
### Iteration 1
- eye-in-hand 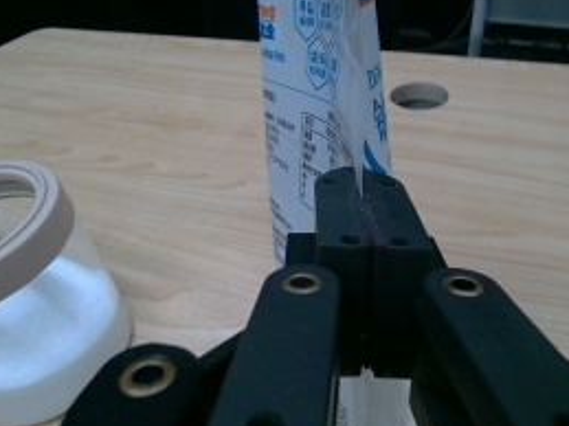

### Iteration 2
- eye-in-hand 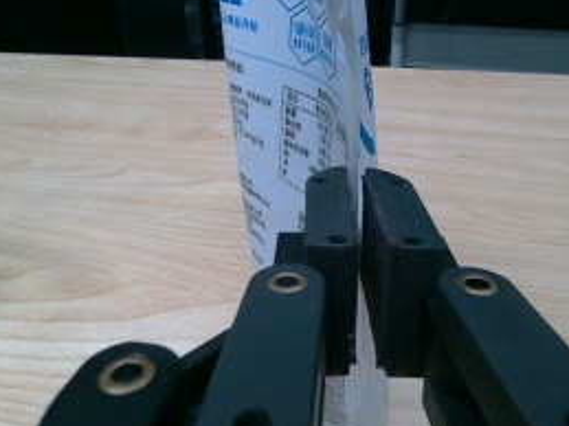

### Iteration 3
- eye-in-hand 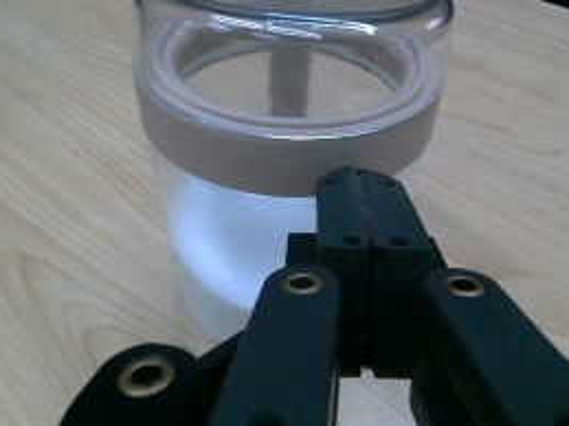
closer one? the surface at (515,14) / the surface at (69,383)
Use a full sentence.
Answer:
Weighing the surface at (515,14) against the surface at (69,383) for camera distance, the nearer is the surface at (69,383).
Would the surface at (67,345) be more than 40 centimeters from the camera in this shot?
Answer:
nope
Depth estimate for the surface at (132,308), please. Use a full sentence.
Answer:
From where the picture was taken, the surface at (132,308) is about 17.5 centimeters away.
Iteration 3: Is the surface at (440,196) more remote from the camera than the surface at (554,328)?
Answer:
yep
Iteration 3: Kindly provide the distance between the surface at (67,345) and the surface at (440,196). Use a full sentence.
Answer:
The real-world distance between the surface at (67,345) and the surface at (440,196) is approximately 16.4 centimeters.
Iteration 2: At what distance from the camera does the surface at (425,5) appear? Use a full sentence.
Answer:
The camera's distance to the surface at (425,5) comes out to 153.9 centimeters.
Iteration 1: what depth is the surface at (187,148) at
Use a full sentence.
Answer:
The surface at (187,148) lies at roughly 38.4 centimeters from the camera.
